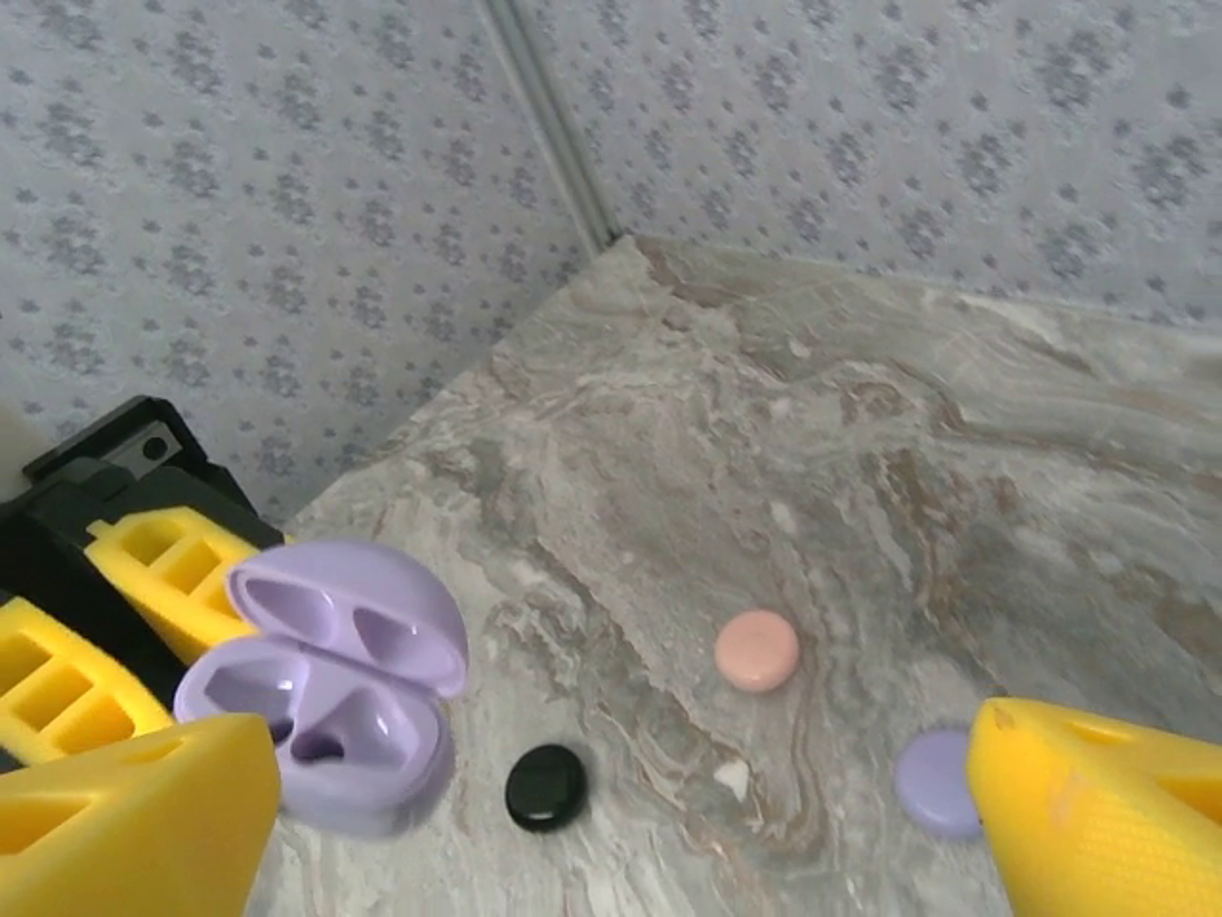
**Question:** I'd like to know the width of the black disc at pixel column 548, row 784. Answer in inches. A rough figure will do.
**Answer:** 2 inches

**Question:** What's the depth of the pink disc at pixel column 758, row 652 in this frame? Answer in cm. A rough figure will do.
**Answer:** 43 centimeters

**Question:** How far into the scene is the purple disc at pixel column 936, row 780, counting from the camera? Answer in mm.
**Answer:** 346 millimeters

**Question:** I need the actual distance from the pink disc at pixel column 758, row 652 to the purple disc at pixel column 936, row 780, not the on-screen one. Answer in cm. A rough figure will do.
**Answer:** 11 centimeters

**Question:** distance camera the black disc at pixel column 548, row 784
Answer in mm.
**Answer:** 421 millimeters

